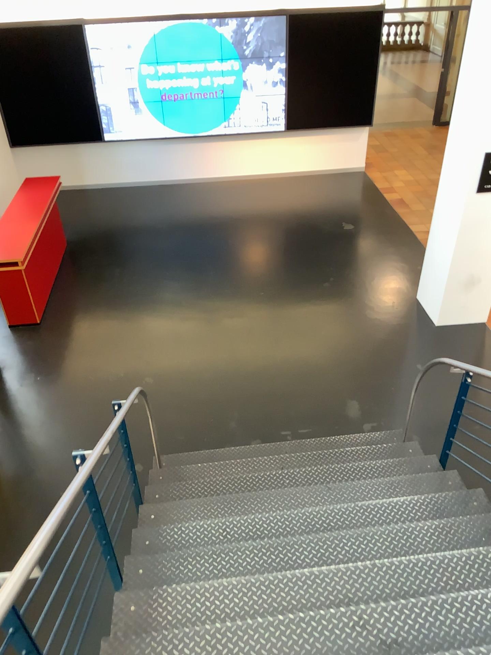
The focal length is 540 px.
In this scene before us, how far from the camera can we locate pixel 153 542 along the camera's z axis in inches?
121

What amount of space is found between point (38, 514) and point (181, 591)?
94.6 inches

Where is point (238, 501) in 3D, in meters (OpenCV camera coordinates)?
(-0.04, 1.19, 3.57)

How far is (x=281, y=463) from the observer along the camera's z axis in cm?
425

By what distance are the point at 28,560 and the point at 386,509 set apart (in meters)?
2.34

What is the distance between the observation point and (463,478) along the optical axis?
3584 mm

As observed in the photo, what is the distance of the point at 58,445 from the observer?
4.88m

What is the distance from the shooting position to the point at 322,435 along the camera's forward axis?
195 inches

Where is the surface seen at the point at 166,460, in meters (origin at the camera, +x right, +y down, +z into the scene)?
(-0.66, 1.19, 4.61)

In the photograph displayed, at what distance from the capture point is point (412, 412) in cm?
431

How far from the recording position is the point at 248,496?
364cm

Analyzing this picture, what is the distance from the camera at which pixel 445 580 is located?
2.52 metres

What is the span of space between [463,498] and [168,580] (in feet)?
5.94

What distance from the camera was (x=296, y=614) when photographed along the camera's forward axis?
7.61 feet

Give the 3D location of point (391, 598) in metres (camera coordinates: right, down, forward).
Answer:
(0.66, 1.24, 2.43)
